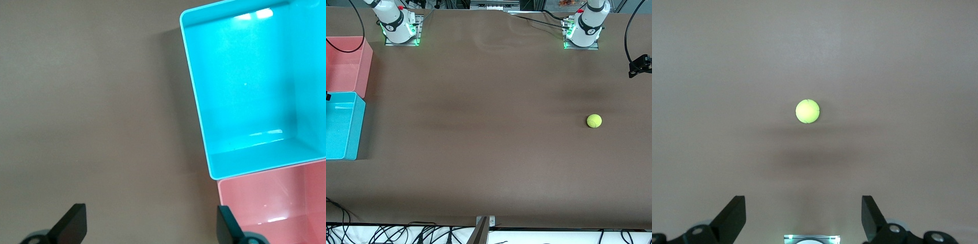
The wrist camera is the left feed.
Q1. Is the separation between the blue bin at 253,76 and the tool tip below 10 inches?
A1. No

